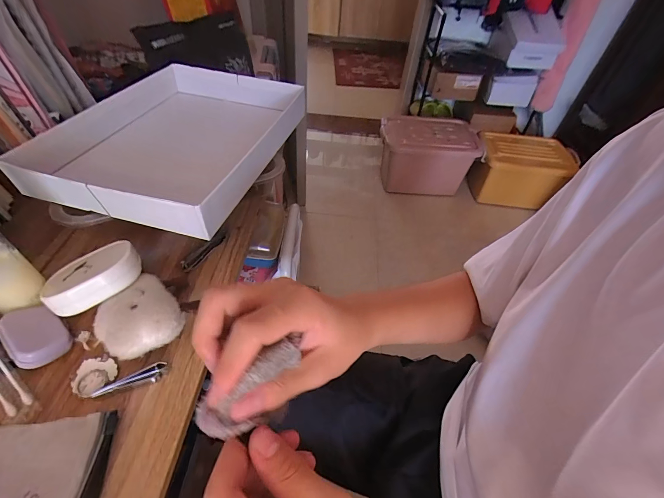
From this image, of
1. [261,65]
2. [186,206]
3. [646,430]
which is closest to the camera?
[646,430]

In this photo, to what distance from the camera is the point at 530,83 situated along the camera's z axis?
1.637 meters

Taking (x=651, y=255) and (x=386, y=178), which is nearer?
(x=651, y=255)

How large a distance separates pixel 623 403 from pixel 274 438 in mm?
211

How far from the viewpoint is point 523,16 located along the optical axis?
143.3 cm

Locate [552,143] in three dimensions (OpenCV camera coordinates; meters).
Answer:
(1.155, -0.551, 1.676)

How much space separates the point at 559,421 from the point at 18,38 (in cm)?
65.6

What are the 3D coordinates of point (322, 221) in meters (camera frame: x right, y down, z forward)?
(-0.042, -0.122, 1.452)

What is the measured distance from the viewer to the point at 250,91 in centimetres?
51.3

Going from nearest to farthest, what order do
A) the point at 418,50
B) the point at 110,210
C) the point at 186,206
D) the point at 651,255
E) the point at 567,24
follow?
the point at 651,255 → the point at 186,206 → the point at 110,210 → the point at 567,24 → the point at 418,50

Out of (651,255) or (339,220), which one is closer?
(651,255)

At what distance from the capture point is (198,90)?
0.532 meters

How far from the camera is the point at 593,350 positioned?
0.750 ft

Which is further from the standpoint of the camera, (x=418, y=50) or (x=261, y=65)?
(x=418, y=50)

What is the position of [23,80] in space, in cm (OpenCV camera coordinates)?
(-36.9, -20.2, 38.4)

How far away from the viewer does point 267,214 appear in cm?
55.2

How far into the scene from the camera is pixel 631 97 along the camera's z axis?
1.487 meters

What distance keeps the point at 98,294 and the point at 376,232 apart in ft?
4.233

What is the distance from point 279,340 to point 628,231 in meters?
0.238

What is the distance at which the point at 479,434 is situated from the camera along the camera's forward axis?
0.326 m

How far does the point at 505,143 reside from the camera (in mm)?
1696

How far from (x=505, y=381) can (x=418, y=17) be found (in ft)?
7.316

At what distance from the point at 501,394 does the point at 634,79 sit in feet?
6.405
